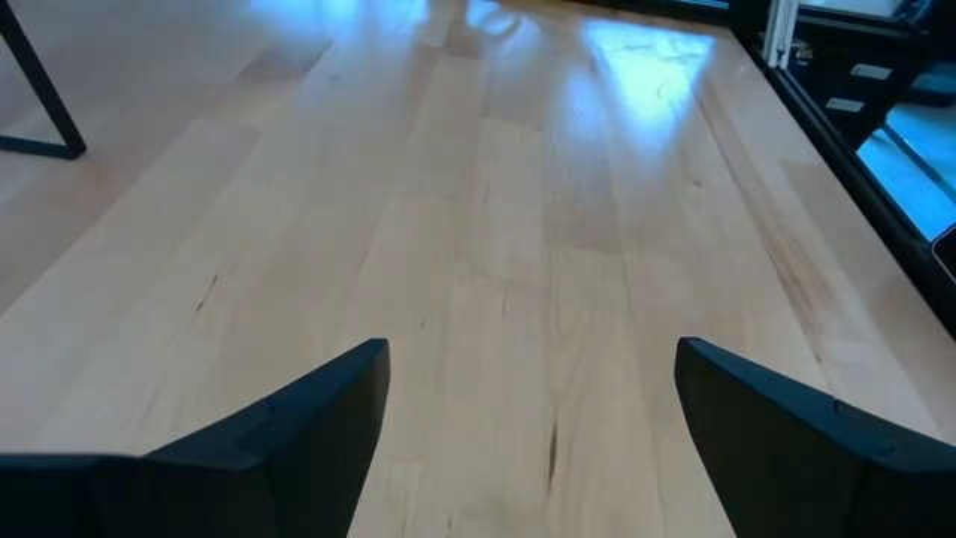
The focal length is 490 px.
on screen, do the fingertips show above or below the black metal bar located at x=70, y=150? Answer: In the image, the fingertips are below the black metal bar located at x=70, y=150.
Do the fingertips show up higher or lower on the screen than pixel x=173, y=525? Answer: The fingertips are higher in the camera image.
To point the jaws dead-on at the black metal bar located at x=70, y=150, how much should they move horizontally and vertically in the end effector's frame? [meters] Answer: Shift 0.244 m left and 0.029 m up.
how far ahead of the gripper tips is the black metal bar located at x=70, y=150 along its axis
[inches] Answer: Something like 7.1 in.
